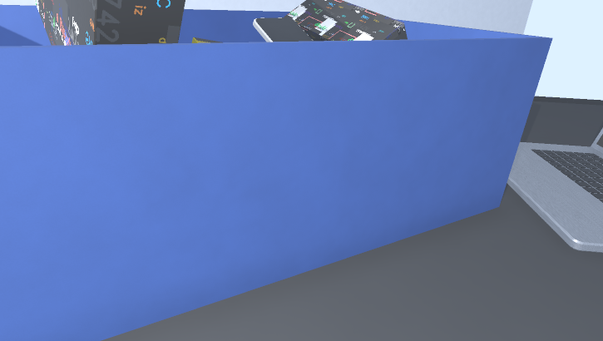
Comparing point (548,205) with point (218,199), the object at greater depth is point (548,205).
The distance from the camera to point (193,201) is two hundred ninety-three millimetres.
Point (535,132) is at a depth of eight hundred sixty-nine millimetres.
